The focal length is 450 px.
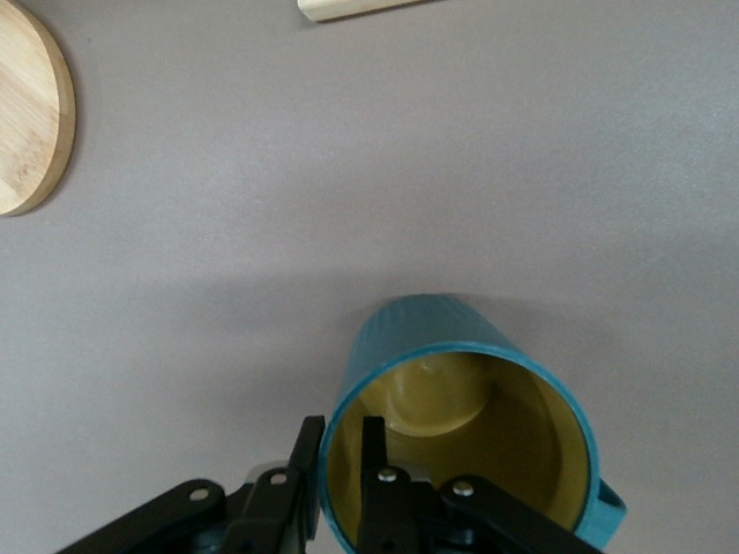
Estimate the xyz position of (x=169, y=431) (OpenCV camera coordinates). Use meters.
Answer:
(-0.128, 0.096, 0.280)

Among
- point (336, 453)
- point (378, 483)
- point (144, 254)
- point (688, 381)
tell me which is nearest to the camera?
point (378, 483)

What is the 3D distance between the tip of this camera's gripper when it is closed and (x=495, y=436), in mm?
71

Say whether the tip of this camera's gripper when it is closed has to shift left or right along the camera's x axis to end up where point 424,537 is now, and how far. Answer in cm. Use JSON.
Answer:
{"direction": "right", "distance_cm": 2.3}

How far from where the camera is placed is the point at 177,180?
0.259 m

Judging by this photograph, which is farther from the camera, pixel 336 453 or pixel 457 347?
pixel 336 453

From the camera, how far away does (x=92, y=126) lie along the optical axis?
0.262 metres

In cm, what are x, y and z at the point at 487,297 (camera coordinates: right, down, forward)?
(5.6, 0.9, 21.8)

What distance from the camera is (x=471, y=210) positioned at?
21.6 centimetres

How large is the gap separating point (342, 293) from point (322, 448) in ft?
0.379

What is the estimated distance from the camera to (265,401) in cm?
26.0

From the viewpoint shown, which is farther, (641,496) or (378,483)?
(641,496)

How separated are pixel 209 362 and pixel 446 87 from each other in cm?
20.2

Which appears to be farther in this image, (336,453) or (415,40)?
(415,40)

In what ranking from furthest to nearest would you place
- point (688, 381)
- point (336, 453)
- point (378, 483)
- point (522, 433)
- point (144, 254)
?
point (144, 254) → point (688, 381) → point (522, 433) → point (336, 453) → point (378, 483)

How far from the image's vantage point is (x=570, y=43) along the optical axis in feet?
0.647

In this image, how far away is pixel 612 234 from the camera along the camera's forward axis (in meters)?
0.202

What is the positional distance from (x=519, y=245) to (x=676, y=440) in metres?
0.114

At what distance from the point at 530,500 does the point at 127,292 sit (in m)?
0.250

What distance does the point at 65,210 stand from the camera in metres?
0.273

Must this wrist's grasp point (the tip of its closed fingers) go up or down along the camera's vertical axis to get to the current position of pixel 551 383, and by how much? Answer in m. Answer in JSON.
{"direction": "up", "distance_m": 0.029}

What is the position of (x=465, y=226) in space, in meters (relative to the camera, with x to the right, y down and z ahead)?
(0.046, -0.025, 0.218)

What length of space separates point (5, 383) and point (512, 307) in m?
0.335

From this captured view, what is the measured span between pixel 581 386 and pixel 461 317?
8.2 centimetres

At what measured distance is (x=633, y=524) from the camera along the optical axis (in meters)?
0.213

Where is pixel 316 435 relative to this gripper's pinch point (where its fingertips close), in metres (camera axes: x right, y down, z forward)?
(-0.007, -0.008, -0.018)

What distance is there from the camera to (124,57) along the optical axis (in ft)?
0.835
